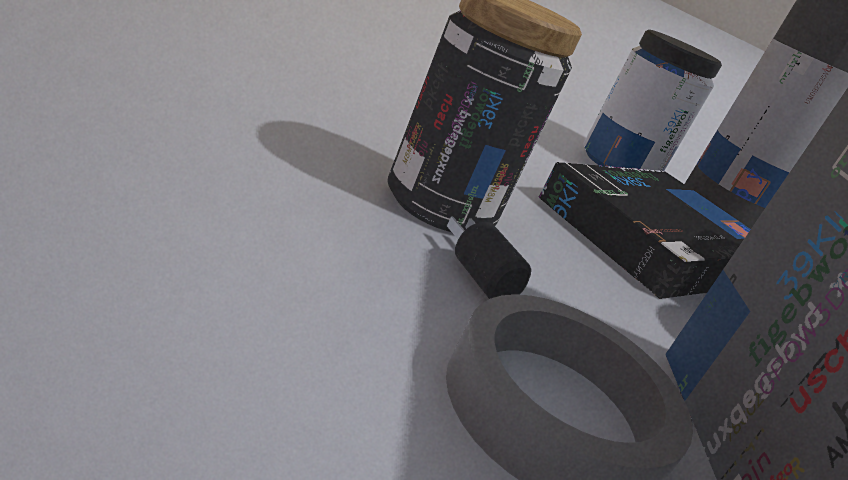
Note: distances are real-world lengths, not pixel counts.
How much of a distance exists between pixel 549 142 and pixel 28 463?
0.525 metres

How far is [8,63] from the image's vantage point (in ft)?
1.245

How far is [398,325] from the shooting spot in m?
0.303

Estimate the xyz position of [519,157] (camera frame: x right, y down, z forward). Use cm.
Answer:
(5.3, -4.6, 38.3)

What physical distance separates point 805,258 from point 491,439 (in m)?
0.153

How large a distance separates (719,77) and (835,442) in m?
1.582

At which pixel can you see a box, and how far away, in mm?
(647, 224), 445 mm

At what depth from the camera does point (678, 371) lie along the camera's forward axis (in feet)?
1.147

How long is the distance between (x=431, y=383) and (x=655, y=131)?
405 mm

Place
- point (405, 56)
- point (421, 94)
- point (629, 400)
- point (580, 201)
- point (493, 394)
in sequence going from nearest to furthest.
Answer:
1. point (493, 394)
2. point (629, 400)
3. point (421, 94)
4. point (580, 201)
5. point (405, 56)

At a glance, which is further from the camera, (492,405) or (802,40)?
(802,40)

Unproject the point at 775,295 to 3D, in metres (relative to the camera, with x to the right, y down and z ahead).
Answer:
(0.152, 0.024, 0.296)

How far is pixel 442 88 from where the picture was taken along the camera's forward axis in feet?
1.206

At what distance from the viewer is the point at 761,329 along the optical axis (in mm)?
297

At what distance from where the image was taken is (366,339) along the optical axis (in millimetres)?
287

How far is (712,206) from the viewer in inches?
21.17

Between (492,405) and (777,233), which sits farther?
(777,233)

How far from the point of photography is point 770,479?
260 mm
